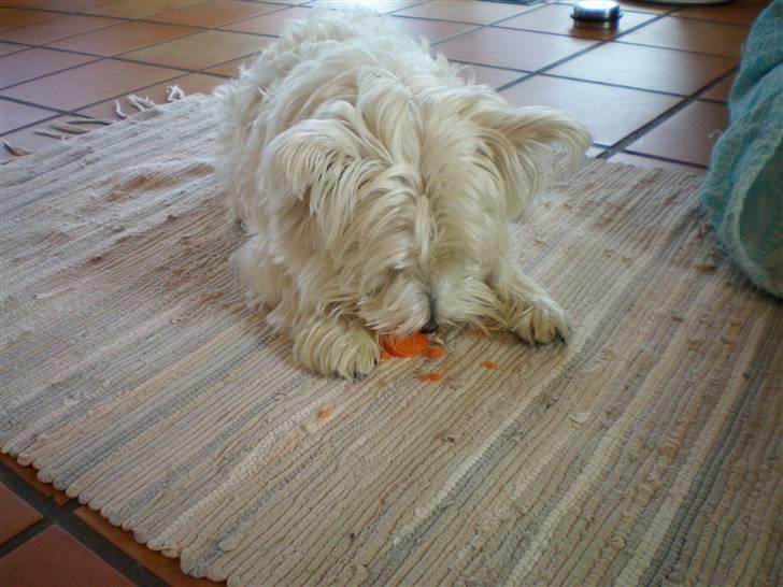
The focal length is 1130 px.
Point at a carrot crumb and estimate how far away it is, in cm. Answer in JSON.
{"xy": [406, 345], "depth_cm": 95.3}
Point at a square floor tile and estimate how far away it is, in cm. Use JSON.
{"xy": [648, 67], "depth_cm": 162.2}
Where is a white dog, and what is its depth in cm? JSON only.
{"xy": [381, 192], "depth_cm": 85.8}
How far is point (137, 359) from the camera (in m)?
0.971
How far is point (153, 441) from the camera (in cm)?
87.8
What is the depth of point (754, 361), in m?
0.920
